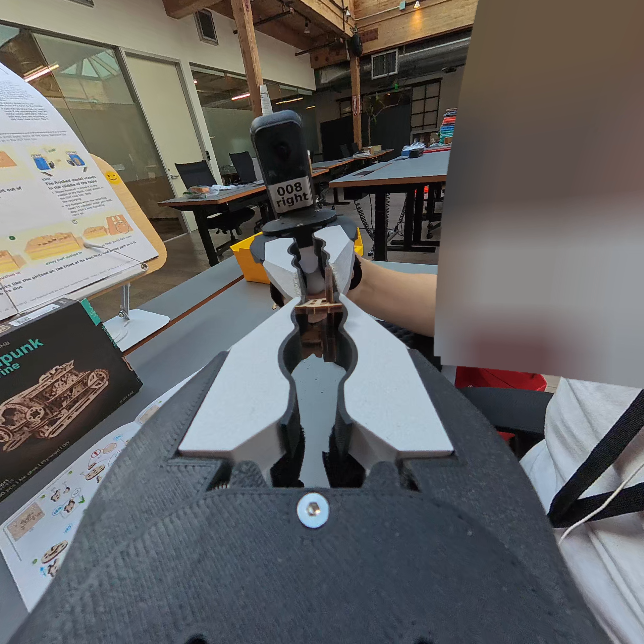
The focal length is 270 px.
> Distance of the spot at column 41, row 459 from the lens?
Maybe 0.339 metres.
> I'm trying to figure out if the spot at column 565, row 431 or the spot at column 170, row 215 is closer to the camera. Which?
The spot at column 565, row 431, I think.
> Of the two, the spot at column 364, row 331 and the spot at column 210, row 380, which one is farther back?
The spot at column 364, row 331 is deeper.
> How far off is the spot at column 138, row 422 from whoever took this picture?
Close to 0.384 metres.
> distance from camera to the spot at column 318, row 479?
The spot at column 318, row 479 sits about 0.296 metres away.
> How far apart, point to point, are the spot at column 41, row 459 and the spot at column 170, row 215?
Approximately 5.308 metres.
